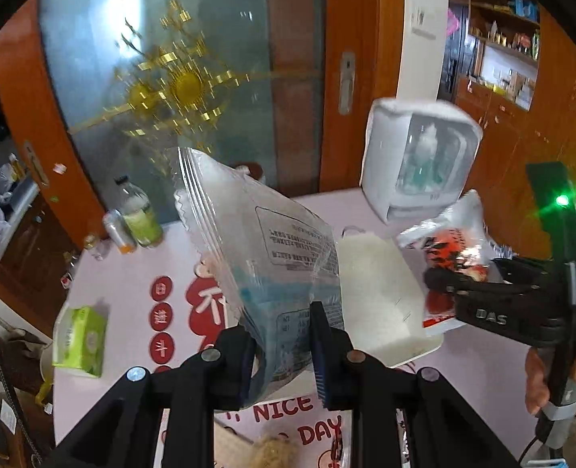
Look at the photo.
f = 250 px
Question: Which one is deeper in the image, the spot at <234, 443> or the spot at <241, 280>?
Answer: The spot at <234, 443>.

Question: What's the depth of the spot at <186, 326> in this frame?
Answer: Approximately 40.9 cm.

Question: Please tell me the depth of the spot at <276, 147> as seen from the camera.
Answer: Approximately 59.3 cm.

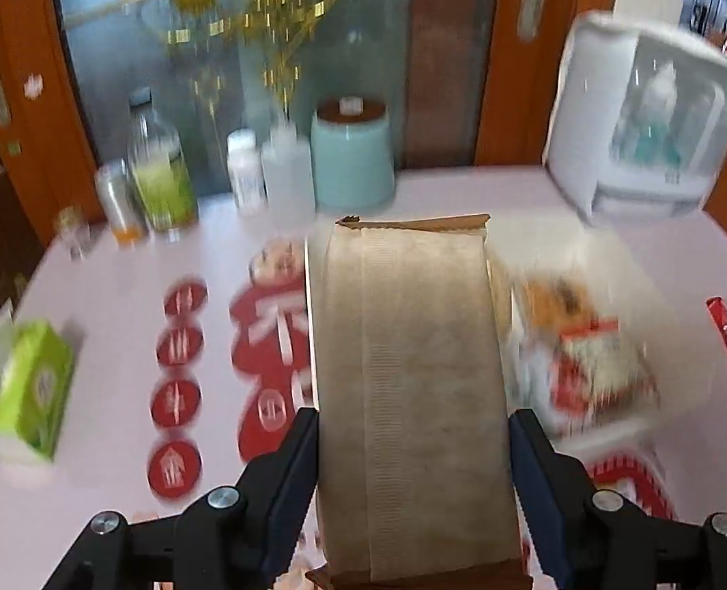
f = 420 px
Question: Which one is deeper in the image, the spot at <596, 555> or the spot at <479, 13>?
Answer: The spot at <479, 13>.

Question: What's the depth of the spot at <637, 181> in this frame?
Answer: Approximately 45.6 cm.

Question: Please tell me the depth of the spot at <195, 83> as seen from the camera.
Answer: Approximately 50.5 cm.

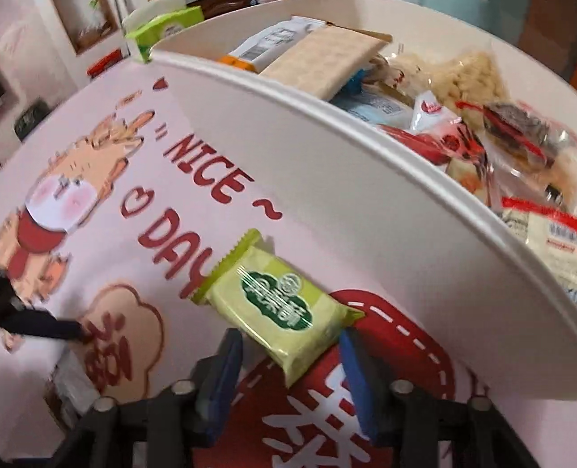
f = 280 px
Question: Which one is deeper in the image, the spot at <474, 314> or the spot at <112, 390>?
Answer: The spot at <112, 390>.

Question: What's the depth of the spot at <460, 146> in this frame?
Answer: Approximately 10.5 cm.

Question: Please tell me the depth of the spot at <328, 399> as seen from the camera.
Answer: Approximately 10.7 cm.

